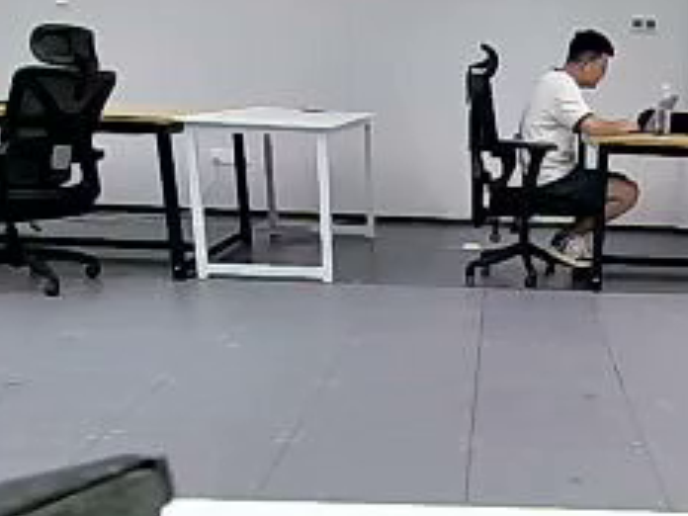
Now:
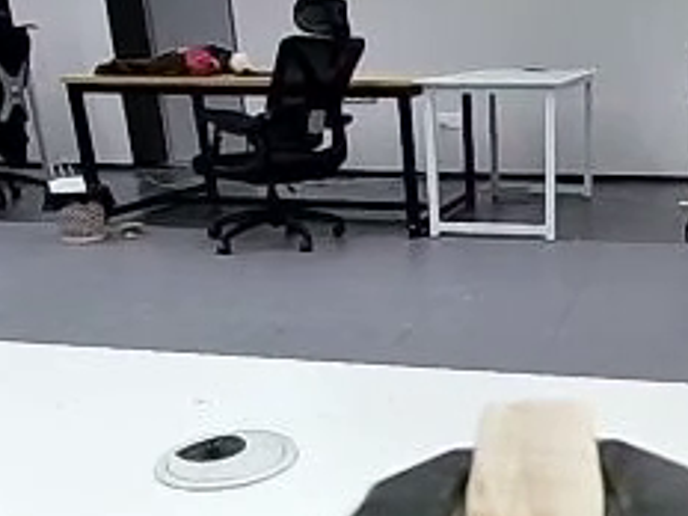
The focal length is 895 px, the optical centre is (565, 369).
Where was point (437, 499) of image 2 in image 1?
on the gripper
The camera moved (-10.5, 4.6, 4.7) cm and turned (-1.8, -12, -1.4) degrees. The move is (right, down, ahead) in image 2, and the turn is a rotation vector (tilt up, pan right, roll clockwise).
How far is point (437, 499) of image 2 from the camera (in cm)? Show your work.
Same point in image 1: it moves with the camera, so can't triangulate
Depth ~ 8.2 cm
